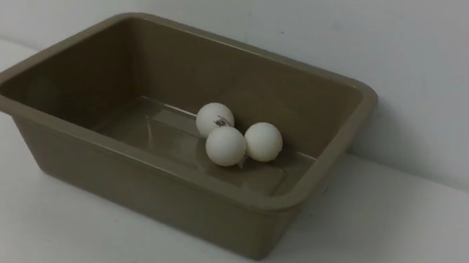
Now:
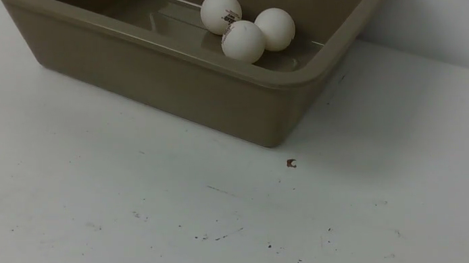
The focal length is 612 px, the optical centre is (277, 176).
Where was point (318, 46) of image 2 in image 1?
[304, 161]
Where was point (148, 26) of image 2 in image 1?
[146, 138]
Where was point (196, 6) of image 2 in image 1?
[192, 115]
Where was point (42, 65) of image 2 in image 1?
[43, 171]
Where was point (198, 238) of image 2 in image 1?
out of view
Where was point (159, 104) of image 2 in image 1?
[153, 214]
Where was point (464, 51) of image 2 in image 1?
[439, 168]
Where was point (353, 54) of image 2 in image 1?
[336, 166]
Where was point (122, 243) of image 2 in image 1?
out of view
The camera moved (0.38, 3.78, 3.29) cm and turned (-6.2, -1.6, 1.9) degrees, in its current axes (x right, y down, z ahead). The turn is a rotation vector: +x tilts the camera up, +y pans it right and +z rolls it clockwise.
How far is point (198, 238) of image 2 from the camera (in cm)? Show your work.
Same point in image 1: out of view, so can't triangulate
Depth: about 42.3 cm
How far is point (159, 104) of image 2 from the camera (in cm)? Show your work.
Same point in image 1: (153, 214)
Lens distortion: small
Without the rotation = (153, 214) rotated by (6.2, 1.6, -1.9) degrees = (171, 151)
Parallax in y = 151 - 104 = 47 px
Pixels from centre = 151 - 176 = -25 px
Depth = (focal length * move down - pixels from centre * move ahead) / parallax = (612 * 3.78 - (-25) * 3.29) / 47 = (2313.36 - (-82.25)) / 47 = 2395.61 / 47 = 51.0 cm
